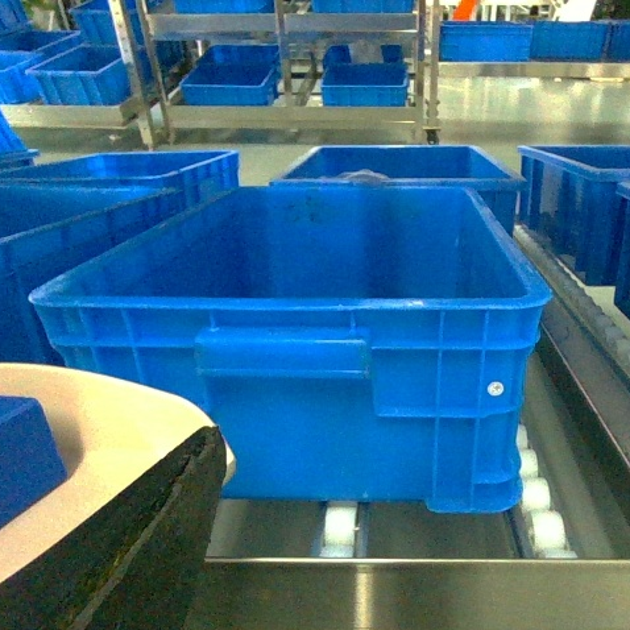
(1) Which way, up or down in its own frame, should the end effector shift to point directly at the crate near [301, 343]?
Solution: In the end effector's frame, pointing straight at the crate near [301, 343] requires the gripper to move down.
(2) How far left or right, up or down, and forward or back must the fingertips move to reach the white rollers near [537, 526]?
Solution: The fingertips need to go 9.4 centimetres right, 24.0 centimetres down and 17.9 centimetres forward.
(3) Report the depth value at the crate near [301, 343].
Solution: I'd say 30.7 centimetres.
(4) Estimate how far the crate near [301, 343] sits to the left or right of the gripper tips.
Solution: I'd say 6.2 centimetres left.
